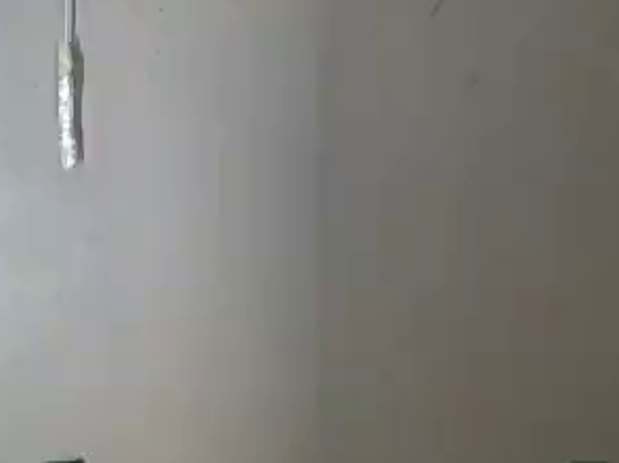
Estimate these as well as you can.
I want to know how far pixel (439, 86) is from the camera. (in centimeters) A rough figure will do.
55 cm
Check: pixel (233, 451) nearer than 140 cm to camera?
Yep
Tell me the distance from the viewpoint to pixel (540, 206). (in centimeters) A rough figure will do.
56 cm
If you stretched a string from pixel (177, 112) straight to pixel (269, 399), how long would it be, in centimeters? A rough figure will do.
23 cm
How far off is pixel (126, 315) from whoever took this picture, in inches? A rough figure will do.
25 in
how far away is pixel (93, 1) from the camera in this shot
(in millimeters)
578 mm
